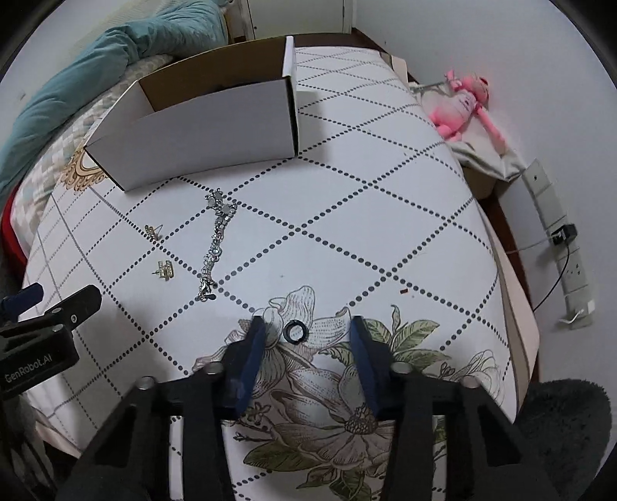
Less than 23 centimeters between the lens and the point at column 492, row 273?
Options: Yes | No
Yes
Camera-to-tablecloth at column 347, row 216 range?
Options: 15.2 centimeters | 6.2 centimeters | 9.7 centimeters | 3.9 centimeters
15.2 centimeters
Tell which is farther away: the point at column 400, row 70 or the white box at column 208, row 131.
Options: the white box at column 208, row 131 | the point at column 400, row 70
the point at column 400, row 70
